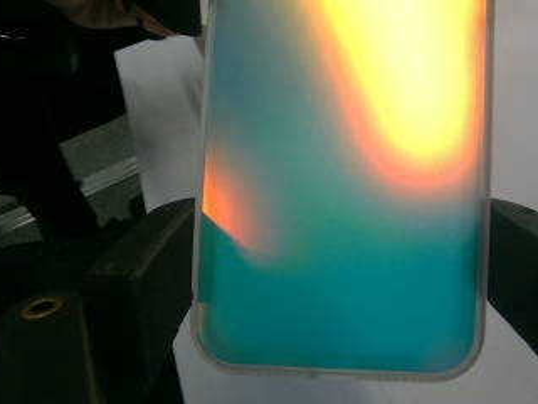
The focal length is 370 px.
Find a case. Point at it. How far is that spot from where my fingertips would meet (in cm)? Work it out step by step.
Where the fingertips would meet: pixel (332, 223), depth ≈ 11.2 cm
Case: pixel (343, 194), depth ≈ 8.0 cm
Ahead = object depth - fingertip depth = 8.0 - 11.2 = -3.2 cm
Right of the fingertips ≈ 0.0 cm
Down from the fingertips ≈ -0.8 cm
Total distance = √(ahead² + right² + down²) = √((-3.2)² + 0.0² + (-0.8)²) = 3.3 cm
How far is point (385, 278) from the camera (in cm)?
8.0
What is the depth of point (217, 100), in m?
0.083
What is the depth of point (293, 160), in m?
0.081
